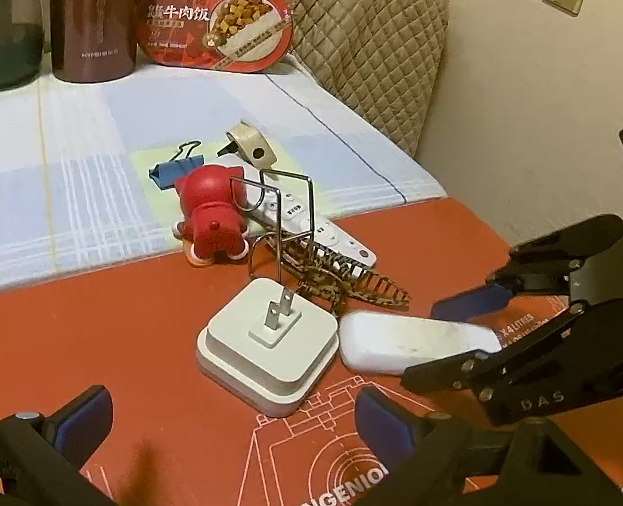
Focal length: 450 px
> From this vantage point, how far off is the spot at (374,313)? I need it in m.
Around 0.269 meters.
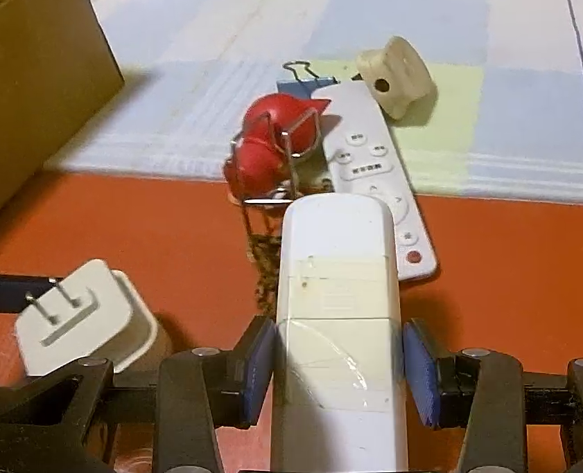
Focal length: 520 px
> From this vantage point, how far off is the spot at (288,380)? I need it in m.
Around 0.134 meters.
